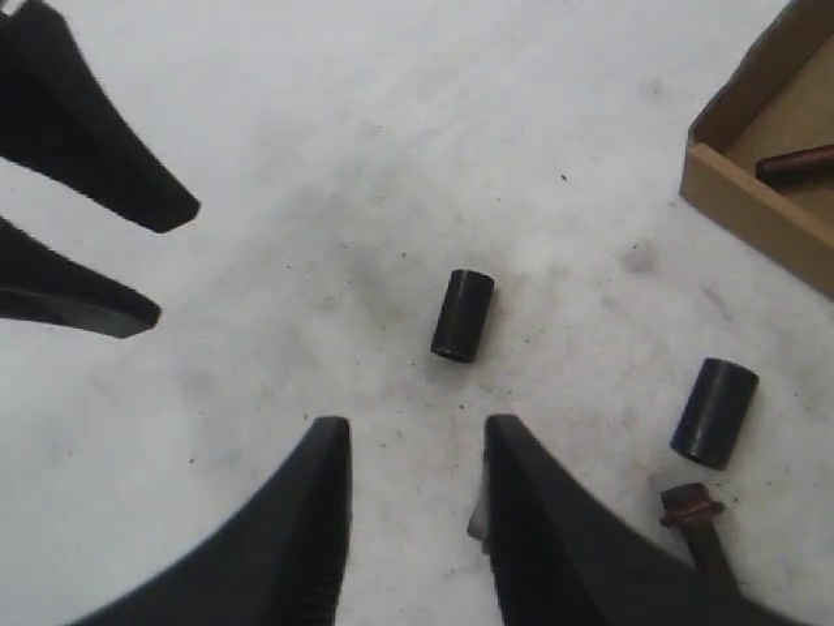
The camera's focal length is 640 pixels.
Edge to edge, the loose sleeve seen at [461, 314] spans 1.8 cm.
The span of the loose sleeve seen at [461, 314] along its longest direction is 3.5 cm.
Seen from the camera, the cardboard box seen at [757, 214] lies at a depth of 21.6 cm.
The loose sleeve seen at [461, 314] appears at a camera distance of 23.9 cm.
